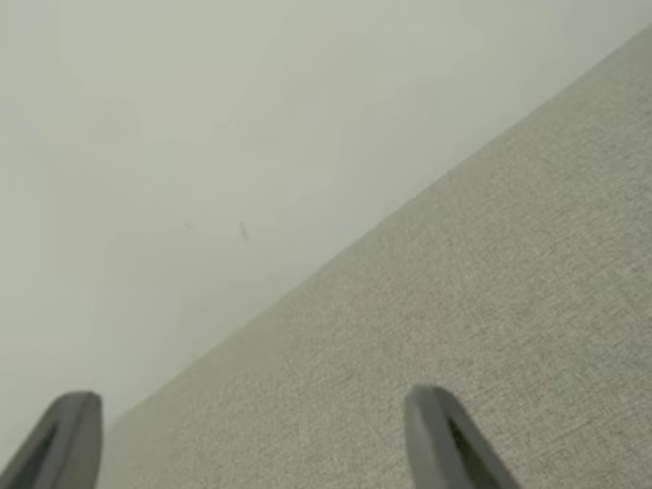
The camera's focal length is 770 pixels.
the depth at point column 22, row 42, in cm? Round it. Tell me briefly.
Measured from the camera, point column 22, row 42 is 60 cm away.
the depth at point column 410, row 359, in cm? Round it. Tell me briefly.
Measured from the camera, point column 410, row 359 is 32 cm away.
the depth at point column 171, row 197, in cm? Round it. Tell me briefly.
Measured from the camera, point column 171, row 197 is 65 cm away.
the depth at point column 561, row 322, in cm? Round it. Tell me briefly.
Measured from the camera, point column 561, row 322 is 27 cm away.
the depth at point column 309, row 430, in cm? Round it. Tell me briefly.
Measured from the camera, point column 309, row 430 is 32 cm away.
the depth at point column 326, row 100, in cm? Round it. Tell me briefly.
Measured from the camera, point column 326, row 100 is 63 cm away.
